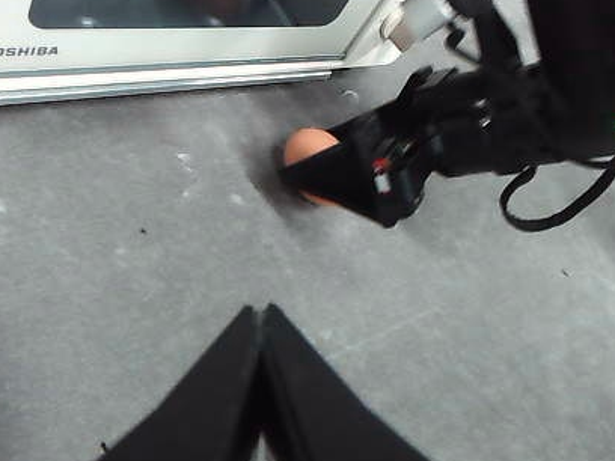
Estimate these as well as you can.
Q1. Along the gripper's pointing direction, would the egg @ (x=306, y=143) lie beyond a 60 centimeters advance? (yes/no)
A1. No

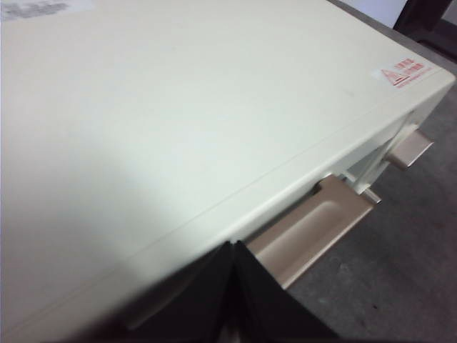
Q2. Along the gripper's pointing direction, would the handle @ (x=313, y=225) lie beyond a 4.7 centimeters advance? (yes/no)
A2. No

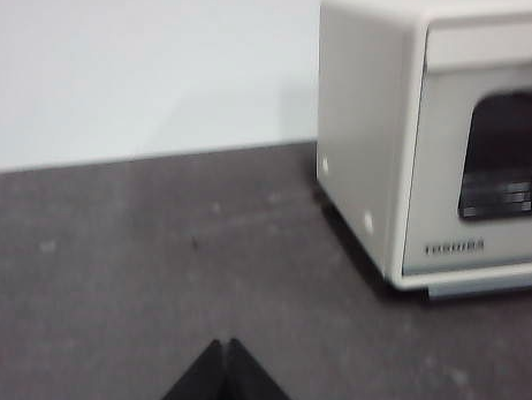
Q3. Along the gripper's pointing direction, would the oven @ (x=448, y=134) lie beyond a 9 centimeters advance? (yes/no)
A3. Yes

